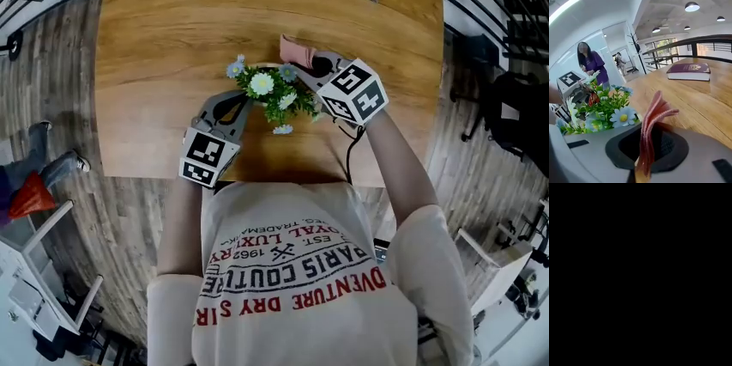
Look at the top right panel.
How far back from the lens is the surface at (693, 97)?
The surface at (693, 97) sits about 19 cm away.
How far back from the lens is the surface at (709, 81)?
The surface at (709, 81) sits about 21 cm away.
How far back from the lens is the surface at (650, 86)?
The surface at (650, 86) sits about 38 cm away.
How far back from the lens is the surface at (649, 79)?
The surface at (649, 79) sits about 47 cm away.
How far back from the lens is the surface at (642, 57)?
The surface at (642, 57) sits about 225 cm away.
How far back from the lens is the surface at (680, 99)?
The surface at (680, 99) sits about 21 cm away.
